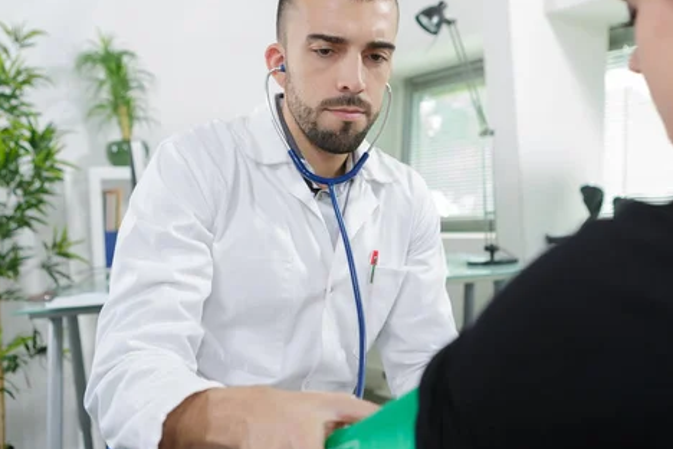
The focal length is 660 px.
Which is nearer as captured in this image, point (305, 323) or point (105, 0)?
point (305, 323)

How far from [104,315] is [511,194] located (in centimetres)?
222

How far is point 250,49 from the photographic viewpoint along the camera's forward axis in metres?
3.81

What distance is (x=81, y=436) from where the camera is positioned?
10.5 feet

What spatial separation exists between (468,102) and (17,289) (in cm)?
248

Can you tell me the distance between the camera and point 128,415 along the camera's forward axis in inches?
29.9

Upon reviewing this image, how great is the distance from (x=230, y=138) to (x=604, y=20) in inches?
95.2

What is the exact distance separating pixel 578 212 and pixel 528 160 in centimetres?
40

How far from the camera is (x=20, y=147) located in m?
2.68

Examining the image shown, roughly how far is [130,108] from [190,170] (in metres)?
2.20

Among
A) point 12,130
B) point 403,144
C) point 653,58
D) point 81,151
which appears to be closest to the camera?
point 653,58

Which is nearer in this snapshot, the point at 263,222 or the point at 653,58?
the point at 653,58

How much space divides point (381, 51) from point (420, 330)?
0.55 meters

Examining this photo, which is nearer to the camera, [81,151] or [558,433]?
[558,433]

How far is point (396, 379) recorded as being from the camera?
1.28 meters

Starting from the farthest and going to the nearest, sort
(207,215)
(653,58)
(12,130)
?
(12,130) > (207,215) > (653,58)

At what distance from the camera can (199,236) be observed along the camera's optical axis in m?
1.06

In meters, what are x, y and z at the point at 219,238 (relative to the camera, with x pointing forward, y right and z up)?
(1.13, -0.20, -0.02)

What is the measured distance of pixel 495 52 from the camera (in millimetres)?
2884

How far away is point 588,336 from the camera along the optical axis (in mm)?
347

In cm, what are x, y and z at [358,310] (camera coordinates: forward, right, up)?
(113, 4, -14)

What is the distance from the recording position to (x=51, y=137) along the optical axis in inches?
108

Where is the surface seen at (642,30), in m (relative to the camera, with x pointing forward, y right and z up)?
(0.51, 0.24, 0.15)
